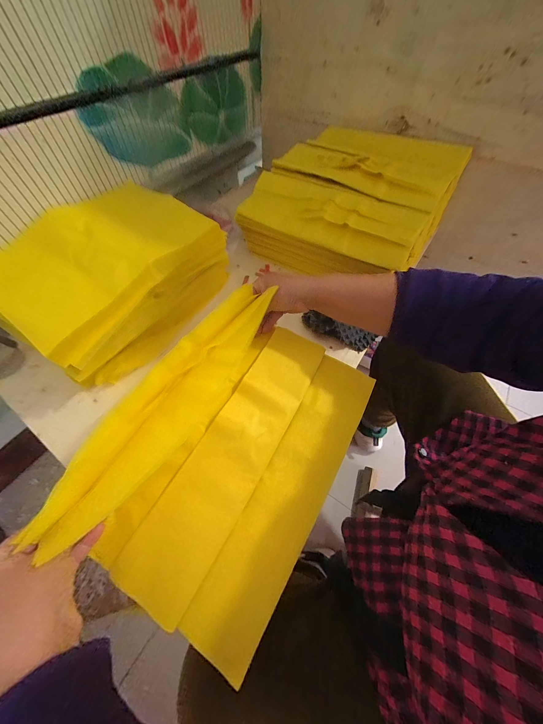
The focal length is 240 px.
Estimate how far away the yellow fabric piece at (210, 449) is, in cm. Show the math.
Edge pixels: (279, 288), (105, 568)
Real span ≈ 39.9 cm
Apparent span = √((279 - 105)² + (568 - 288)²) = 330 px
Depth = focal length · real span / apparent span = 240 · 39.9 / 330 = 29.0 cm
